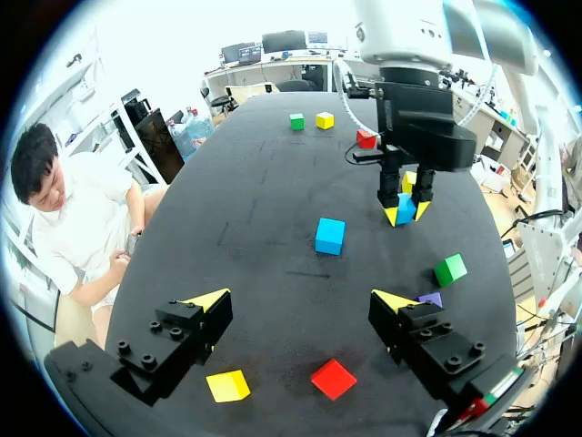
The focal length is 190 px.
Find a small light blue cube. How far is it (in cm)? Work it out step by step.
Pixel: (330, 229)
Edge pixels: (326, 252), (333, 220)
Span in pixels = √((333 − 326)² + (252 − 220)²) = 33 px
Physical span ≈ 3.8 cm
Distance from the camera = focal length × physical span / span in pixels = 190 × 3.8 / 33 = 21.9 cm
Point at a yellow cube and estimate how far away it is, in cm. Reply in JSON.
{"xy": [324, 118], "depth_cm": 38.8}
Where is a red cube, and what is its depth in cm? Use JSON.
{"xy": [332, 378], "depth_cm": 12.7}
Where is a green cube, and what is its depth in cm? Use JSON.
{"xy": [451, 269], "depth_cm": 17.2}
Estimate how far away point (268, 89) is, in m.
1.186
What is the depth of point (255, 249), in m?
0.241
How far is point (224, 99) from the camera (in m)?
1.765
